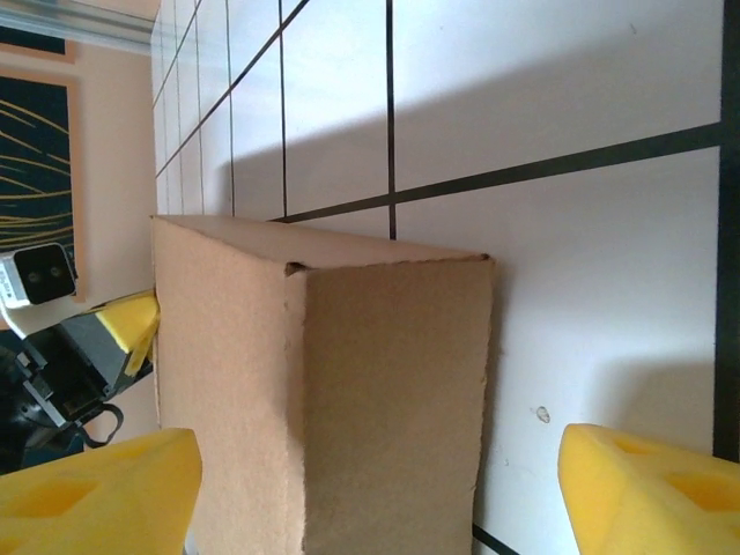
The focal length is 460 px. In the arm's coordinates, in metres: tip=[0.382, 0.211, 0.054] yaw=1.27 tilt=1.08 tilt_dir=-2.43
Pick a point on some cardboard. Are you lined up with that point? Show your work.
Cardboard: pixel (322, 355)
Where the gripper would land if lowered straight down: (522, 417)
Offset right in the picture ≈ -0.002 m
Offset up in the picture ≈ 0.020 m
Picture right, in the arm's axes = (cos(yaw), sin(yaw)) = (cos(1.27), sin(1.27)) = (0.296, 0.955)
Picture up, in the arm's axes = (-sin(yaw), cos(yaw)) = (-0.955, 0.296)
Move = offset right × picture right + offset up × picture up = -0.002 × (0.296, 0.955) + 0.020 × (-0.955, 0.296) = (-0.020, 0.004) m
Target = tip + move = (0.382, 0.211) + (-0.020, 0.004) = (0.362, 0.215) m
Distance to move = √((-0.020)² + 0.004²) = 0.02040 m
Lined up (within 0.02 m)? 0.02040 ≥ 0.02, so no
